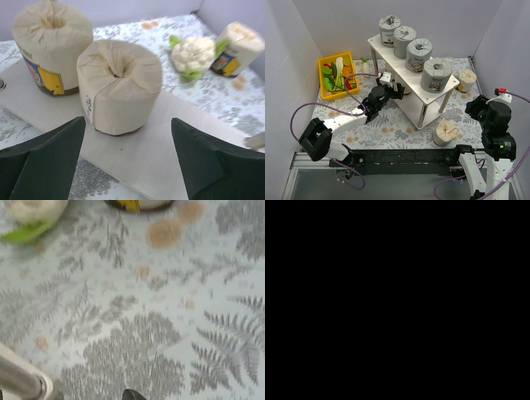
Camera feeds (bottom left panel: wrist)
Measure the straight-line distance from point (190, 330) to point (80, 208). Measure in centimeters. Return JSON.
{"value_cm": 21.5}
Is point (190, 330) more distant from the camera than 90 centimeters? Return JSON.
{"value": false}
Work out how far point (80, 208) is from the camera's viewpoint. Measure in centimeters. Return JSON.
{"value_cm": 53.3}
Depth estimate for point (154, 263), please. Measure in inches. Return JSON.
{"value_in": 19.1}
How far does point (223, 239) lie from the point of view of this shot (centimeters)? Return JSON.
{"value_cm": 48.5}
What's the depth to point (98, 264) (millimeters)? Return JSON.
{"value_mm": 498}
